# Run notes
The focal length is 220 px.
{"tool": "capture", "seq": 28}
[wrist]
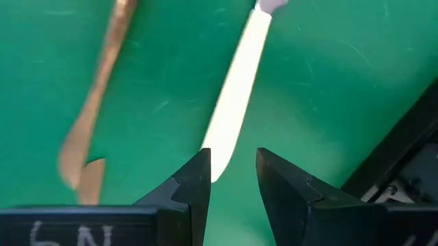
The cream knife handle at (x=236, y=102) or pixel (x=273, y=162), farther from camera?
cream knife handle at (x=236, y=102)
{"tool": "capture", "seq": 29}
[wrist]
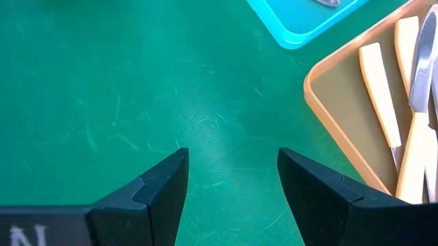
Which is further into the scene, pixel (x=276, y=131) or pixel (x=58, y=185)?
pixel (x=58, y=185)
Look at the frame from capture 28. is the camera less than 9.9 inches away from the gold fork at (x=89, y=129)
yes
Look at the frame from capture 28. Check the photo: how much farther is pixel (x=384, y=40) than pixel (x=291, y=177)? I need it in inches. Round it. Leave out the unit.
2
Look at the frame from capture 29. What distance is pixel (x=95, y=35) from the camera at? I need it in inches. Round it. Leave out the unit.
12
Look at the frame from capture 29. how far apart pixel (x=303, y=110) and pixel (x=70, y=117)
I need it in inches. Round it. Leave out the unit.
12
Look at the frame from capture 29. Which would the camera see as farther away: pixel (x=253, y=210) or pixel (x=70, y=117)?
pixel (x=70, y=117)
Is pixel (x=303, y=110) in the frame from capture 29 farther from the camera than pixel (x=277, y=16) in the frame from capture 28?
yes
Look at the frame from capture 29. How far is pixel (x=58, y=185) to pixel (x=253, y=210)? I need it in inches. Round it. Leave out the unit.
11
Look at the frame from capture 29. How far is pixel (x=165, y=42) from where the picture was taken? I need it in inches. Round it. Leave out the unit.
11
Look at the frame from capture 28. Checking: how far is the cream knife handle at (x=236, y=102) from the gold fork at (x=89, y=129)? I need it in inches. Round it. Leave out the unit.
4
